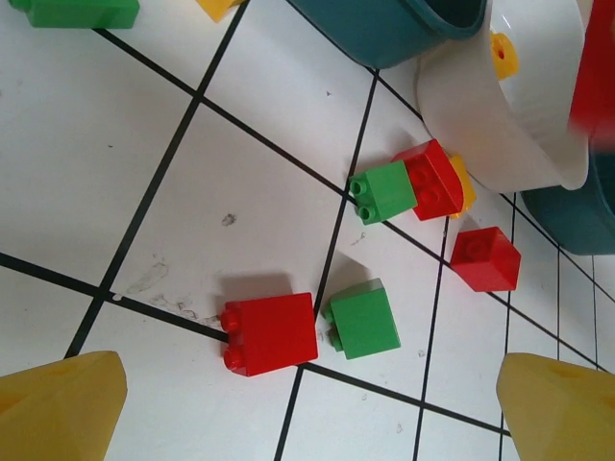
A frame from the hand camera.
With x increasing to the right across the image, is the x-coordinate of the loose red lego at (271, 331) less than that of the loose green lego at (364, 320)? yes
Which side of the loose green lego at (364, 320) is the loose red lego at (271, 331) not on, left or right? right
